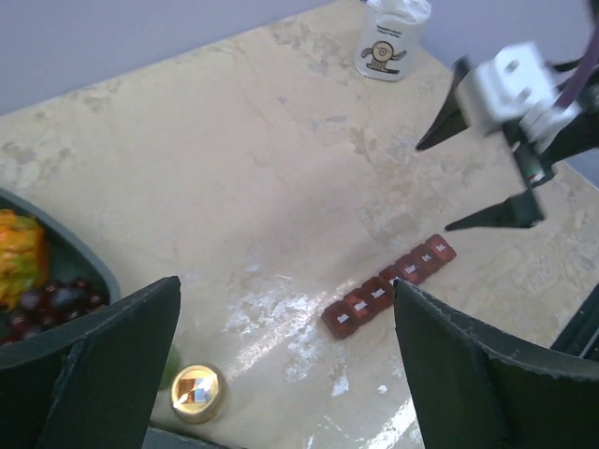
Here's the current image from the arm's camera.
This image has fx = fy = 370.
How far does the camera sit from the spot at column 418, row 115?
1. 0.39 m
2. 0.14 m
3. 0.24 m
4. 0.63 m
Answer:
4. 0.63 m
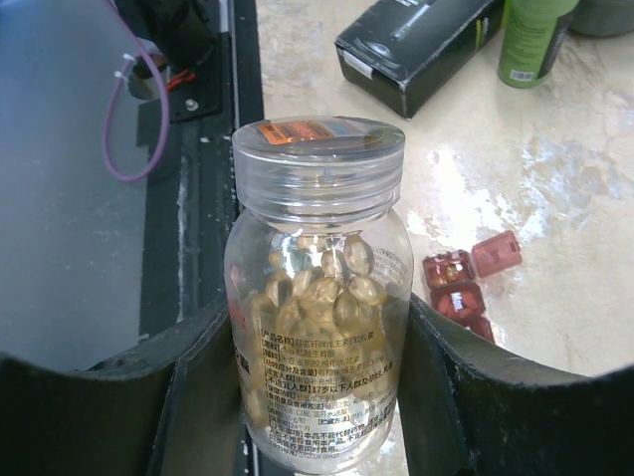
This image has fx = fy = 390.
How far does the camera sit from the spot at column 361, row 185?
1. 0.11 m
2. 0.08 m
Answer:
2. 0.08 m
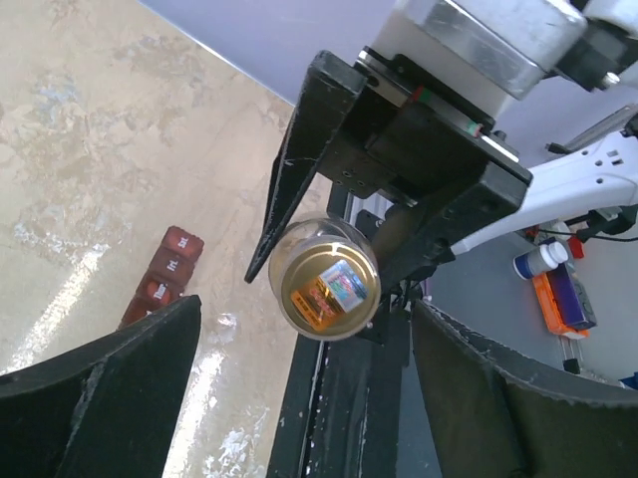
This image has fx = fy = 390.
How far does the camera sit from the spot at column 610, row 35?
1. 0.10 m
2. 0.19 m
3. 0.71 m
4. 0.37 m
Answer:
1. 0.10 m
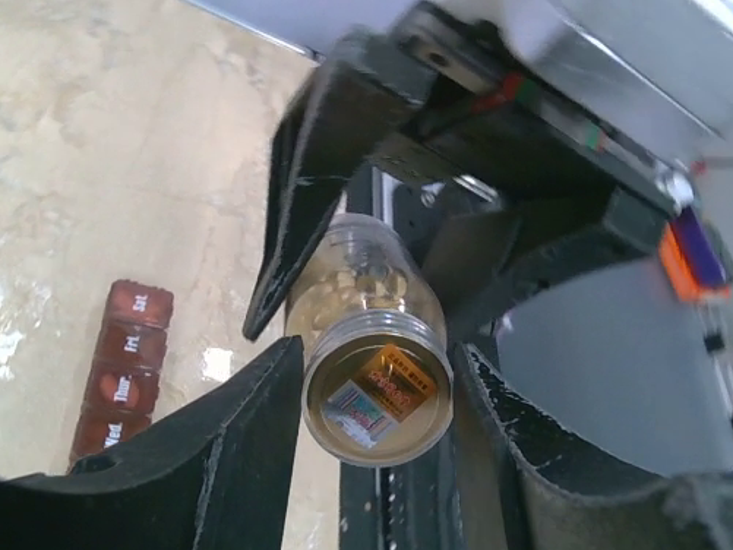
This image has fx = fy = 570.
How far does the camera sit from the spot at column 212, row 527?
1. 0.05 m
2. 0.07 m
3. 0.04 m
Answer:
2. 0.07 m
